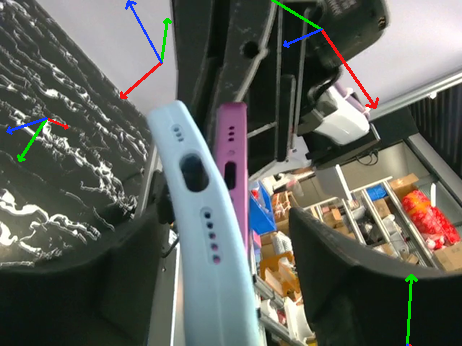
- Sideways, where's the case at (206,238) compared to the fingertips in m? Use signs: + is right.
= -0.004
